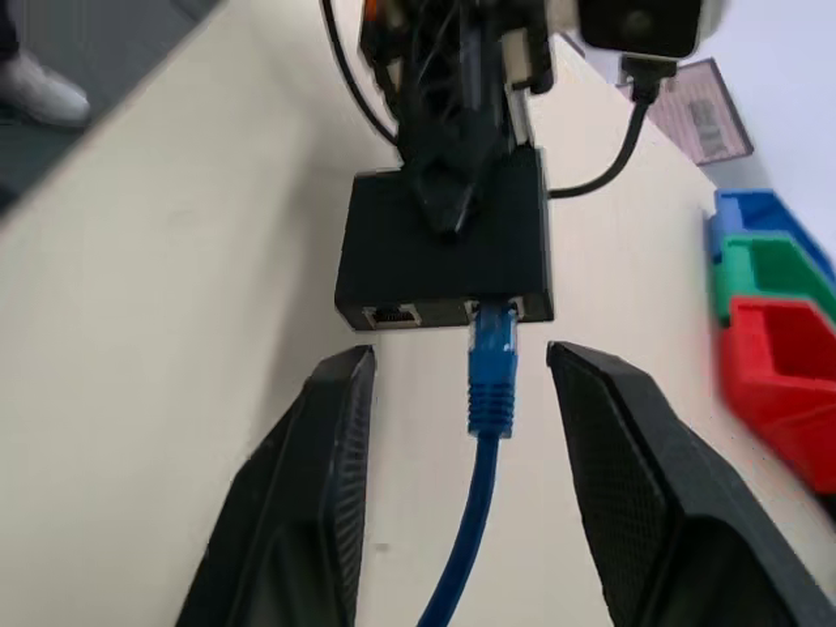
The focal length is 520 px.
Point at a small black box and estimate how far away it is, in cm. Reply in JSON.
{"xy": [405, 277], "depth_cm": 13.0}
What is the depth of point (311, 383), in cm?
7.9
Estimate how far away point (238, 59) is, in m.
0.270
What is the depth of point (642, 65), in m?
0.172
